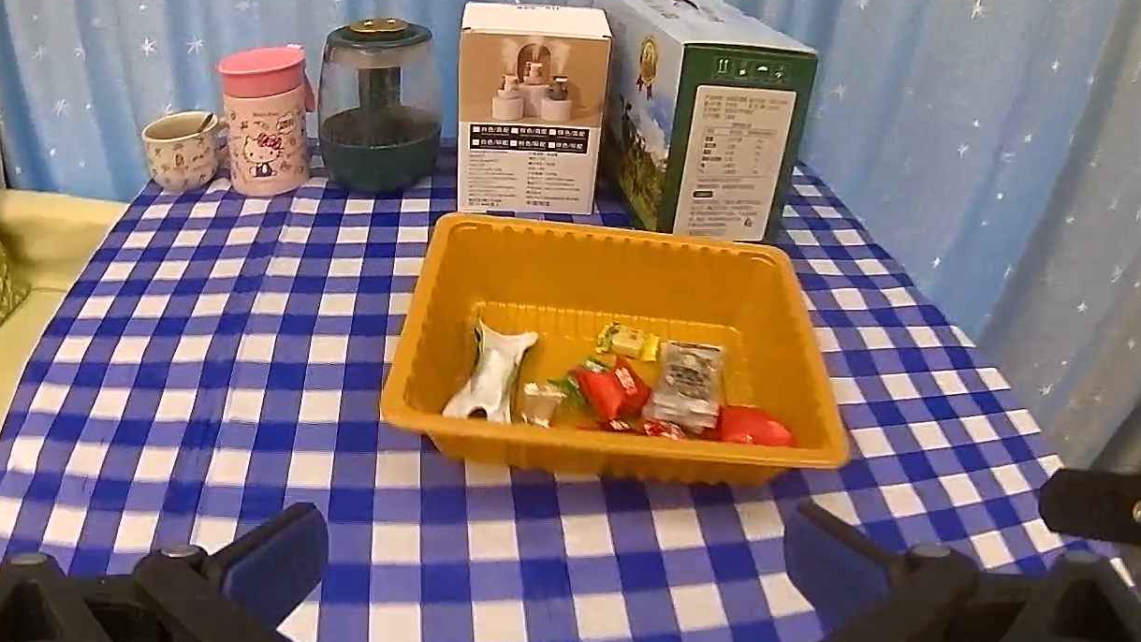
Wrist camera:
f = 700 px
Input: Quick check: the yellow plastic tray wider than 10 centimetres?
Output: Yes
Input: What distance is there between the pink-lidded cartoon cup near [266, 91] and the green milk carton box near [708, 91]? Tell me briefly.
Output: 41.5 centimetres
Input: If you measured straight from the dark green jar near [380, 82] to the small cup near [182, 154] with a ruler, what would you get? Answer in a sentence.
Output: The distance is about 22.7 centimetres.
